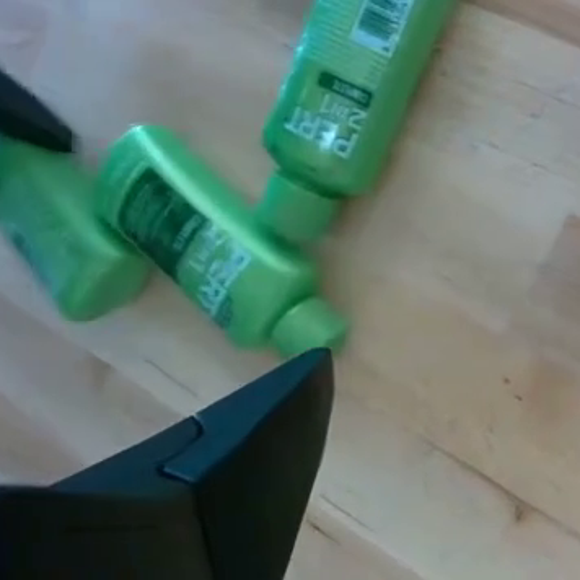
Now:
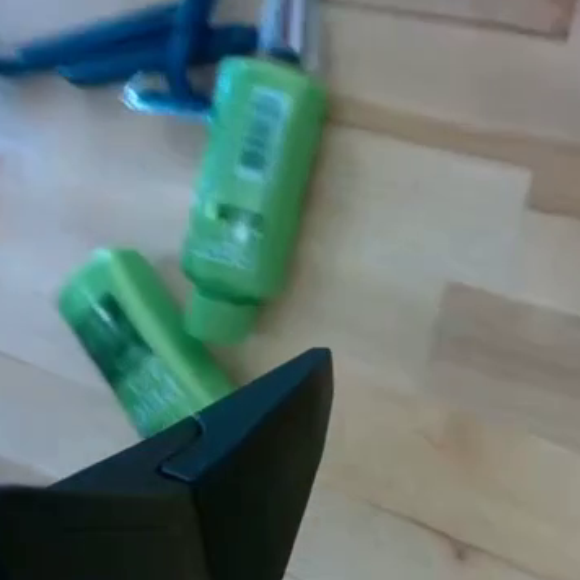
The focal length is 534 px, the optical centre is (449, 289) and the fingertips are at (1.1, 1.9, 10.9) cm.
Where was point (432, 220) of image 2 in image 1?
[567, 140]
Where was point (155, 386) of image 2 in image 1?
[223, 259]
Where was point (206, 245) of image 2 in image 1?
[299, 117]
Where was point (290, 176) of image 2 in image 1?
[410, 56]
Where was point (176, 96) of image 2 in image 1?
out of view
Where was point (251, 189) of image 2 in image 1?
[366, 59]
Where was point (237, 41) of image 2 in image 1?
out of view
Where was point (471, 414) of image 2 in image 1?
[564, 369]
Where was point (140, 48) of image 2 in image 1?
out of view
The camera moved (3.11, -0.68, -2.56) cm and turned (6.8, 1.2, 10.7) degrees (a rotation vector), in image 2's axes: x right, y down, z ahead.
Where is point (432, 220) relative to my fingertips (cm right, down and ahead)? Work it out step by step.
Same point in image 1: (567, 140)
Lens distortion: small
Corrected for the turn = (567, 140) rotated by (-6.8, -1.2, -10.7) degrees = (529, 189)
Parallax in x = 529 - 432 = 97 px
Pixels from centre = 529 - 449 = 80 px
Depth = (focal length * move right - pixels from centre * move ahead) / parallax = (534 * 3.11 - 80 * (-2.56)) / 97 = (1660.74 - (-204.8)) / 97 = 1865.54 / 97 = 19.2 cm
Right of the camera = (x - centre x) * depth / focal length = (432 - 449) * 19.2 / 534 = -0.6 cm
Down from the camera = (y - centre y) * depth / focal length = (220 - 289) * 19.2 / 534 = -2.5 cm
Offset = (right, down, depth) - fingertips = (-0.6, -2.5, 19.2) - (1.1, 1.9, 10.9) = (-1.7, -4.4, 8.3) cm
Between the fingers? no
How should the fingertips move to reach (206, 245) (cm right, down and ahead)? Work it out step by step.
Same point in image 1: (299, 117)
Lens distortion: small
Corrected for the turn = (299, 117) rotated by (-6.8, -1.2, -10.7) degrees = (268, 214)
Parallax in x = 268 - 206 = 62 px
Pixels from centre = 268 - 449 = -181 px
Depth = (focal length * move right - pixels from centre * move ahead) / parallax = (534 * 3.11 - (-181) * (-2.56)) / 62 = (1660.74 - 463.36) / 62 = 1197.38 / 62 = 19.3 cm
Right of the camera = (x - centre x) * depth / focal length = (206 - 449) * 19.3 / 534 = -8.8 cm
Down from the camera = (y - centre y) * depth / focal length = (245 - 289) * 19.3 / 534 = -1.6 cm
Offset = (right, down, depth) - fingertips = (-8.8, -1.6, 19.3) - (1.1, 1.9, 10.9) = (-9.9, -3.5, 8.4) cm
Between the fingers? no
